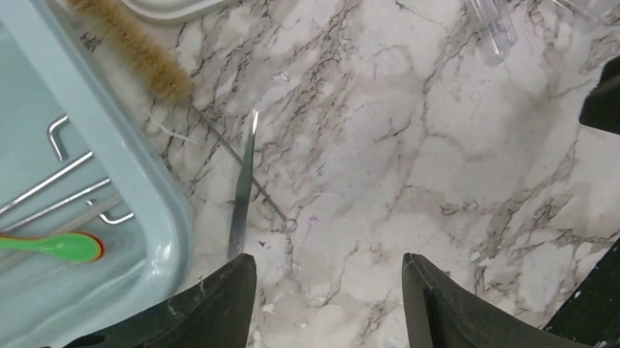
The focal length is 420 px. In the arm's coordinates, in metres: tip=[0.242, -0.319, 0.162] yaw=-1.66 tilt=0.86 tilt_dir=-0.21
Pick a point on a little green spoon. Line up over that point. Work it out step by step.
Little green spoon: at (75, 247)
Spot straight below the gripper: (311, 234)
Offset right in the image ~ -0.148 m
Offset up in the image ~ -0.005 m
Image right, in the arm's axes = (cos(yaw), sin(yaw)) = (cos(-1.66), sin(-1.66)) = (-0.089, -0.996)
Image up, in the arm's axes = (-sin(yaw), cos(yaw)) = (0.996, -0.089)
Move = offset right * image right + offset up * image up = -0.148 * (-0.089, -0.996) + (-0.005) * (0.996, -0.089) = (0.008, 0.148) m
Target = tip + move = (0.242, -0.319) + (0.008, 0.148) = (0.250, -0.171) m
Length of the move = sqrt(0.008**2 + 0.148**2) = 0.148 m
Lined up to begin with (within 0.02 m)? 0.148 >= 0.02, so no
